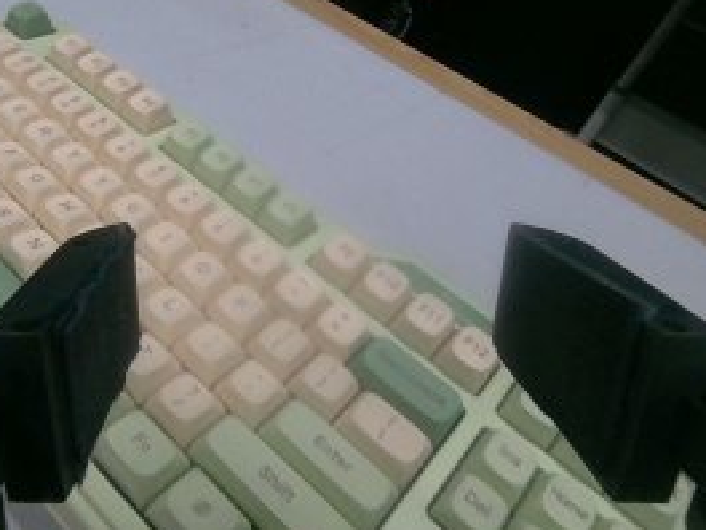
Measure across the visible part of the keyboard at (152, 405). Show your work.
True size ≈ 13.8 cm
Opposite edges: (64, 529), (301, 199)
Apparent size = √((301 - 64)² + (529 - 199)²) = 406 px
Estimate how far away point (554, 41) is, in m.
1.528
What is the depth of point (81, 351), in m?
0.074
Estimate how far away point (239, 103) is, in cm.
35.5
